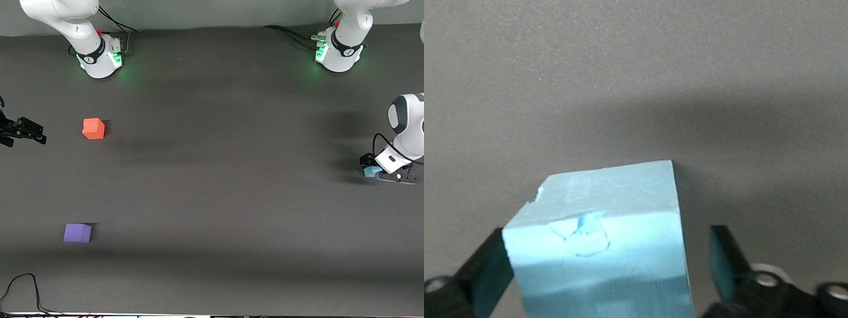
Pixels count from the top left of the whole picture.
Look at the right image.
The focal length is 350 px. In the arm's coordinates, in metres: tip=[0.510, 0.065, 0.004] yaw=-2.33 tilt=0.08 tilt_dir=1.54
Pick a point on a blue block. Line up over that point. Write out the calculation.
Blue block: pixel (601, 259)
Going straight down, the gripper lands at: (613, 249)
Gap right in the picture ≈ 0.003 m
Gap up in the picture ≈ 0.022 m, ignoring height (the point only appears below the landing spot because of the viewpoint)
Picture right, in the arm's axes = (cos(yaw), sin(yaw)) = (cos(-2.33), sin(-2.33)) = (-0.688, -0.725)
Picture up, in the arm's axes = (-sin(yaw), cos(yaw)) = (0.725, -0.688)
Move = gap right * picture right + gap up * picture up = 0.003 * (-0.688, -0.725) + 0.022 * (0.725, -0.688) = (0.014, -0.017) m
Goal = tip + move = (0.510, 0.065) + (0.014, -0.017) = (0.524, 0.048) m
Distance to move = sqrt(0.014^2 + (-0.017)^2) = 0.022 m
Lined up to begin with (within 0.02 m)? 0.022 >= 0.02, so no
